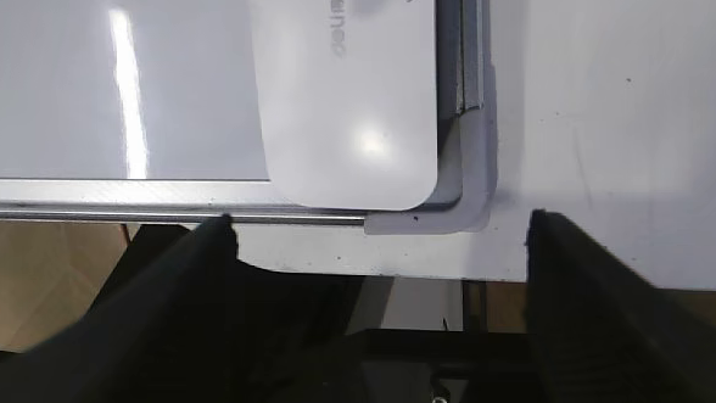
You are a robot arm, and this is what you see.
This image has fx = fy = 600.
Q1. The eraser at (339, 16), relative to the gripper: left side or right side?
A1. left

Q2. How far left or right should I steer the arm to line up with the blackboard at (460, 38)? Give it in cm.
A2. right: 3.2 cm

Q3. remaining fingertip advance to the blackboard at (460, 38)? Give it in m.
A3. around 0.107 m

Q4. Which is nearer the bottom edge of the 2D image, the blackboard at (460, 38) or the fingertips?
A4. the fingertips

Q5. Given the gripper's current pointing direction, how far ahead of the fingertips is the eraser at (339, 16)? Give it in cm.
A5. around 8.7 cm

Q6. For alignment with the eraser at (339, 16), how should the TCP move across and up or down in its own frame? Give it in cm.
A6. left: 1.1 cm, up: 2.7 cm

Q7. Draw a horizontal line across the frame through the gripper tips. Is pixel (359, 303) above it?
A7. no

